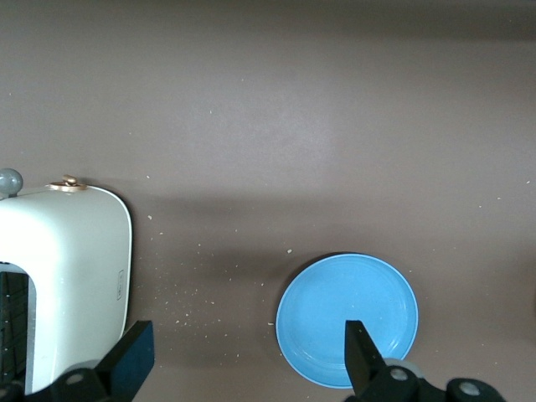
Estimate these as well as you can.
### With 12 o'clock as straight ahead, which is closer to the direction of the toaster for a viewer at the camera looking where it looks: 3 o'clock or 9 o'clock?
9 o'clock

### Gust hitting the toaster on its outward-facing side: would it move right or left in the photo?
right

